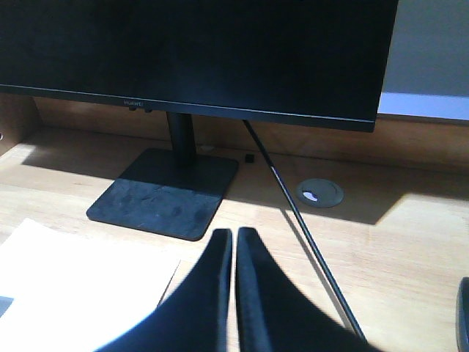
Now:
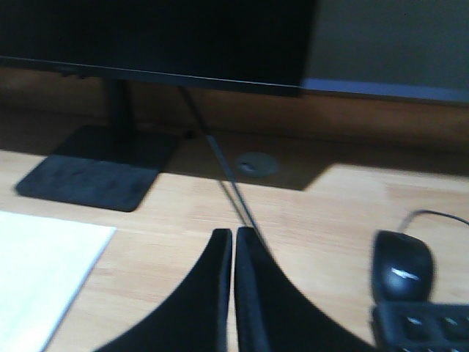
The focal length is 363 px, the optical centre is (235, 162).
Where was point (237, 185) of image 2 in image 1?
[300, 215]
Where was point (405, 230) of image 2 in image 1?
out of view
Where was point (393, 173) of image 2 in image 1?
out of view
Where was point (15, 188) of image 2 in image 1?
[87, 213]
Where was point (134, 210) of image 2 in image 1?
[199, 239]
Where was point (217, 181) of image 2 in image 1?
[279, 210]
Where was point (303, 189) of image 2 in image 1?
[373, 223]
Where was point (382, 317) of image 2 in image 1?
out of view
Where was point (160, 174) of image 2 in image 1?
[223, 202]
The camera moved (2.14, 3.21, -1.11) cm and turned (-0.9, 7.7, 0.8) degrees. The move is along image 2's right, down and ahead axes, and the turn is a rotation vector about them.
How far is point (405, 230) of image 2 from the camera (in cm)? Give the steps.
Same point in image 1: out of view, so can't triangulate
Estimated depth ≈ 44.6 cm
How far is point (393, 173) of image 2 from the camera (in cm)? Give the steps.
Same point in image 1: out of view, so can't triangulate
Estimated depth ≈ 53.9 cm
